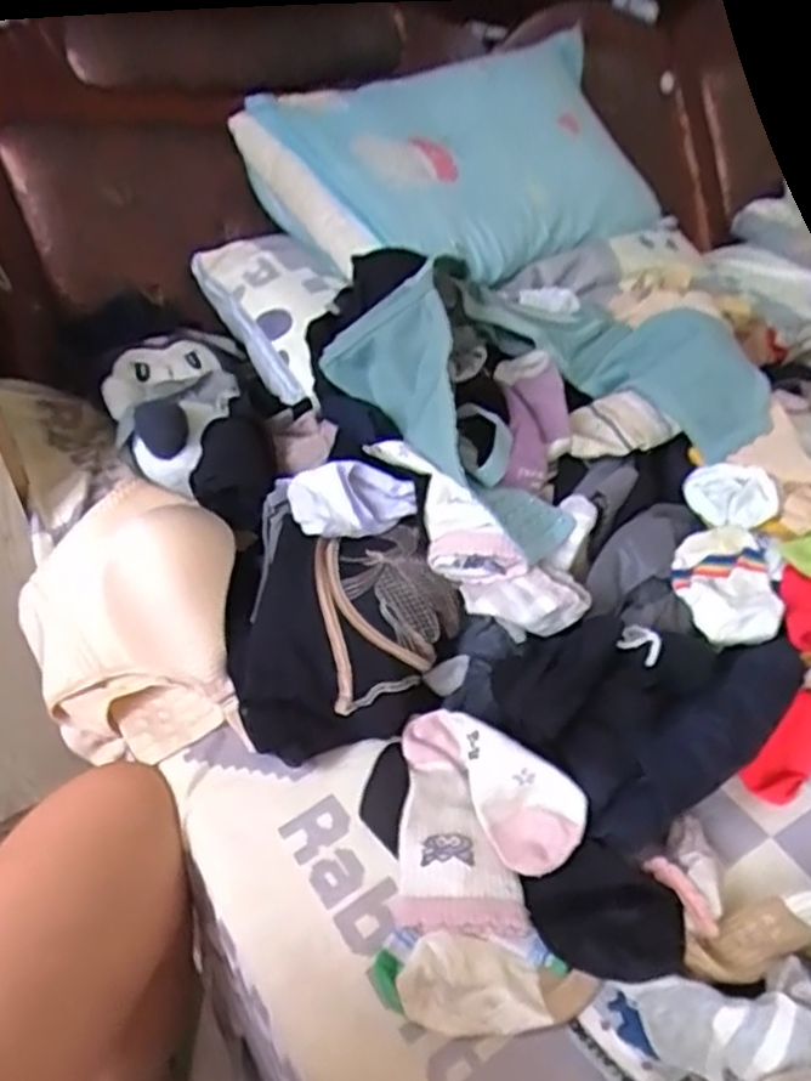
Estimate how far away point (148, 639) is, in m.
0.581
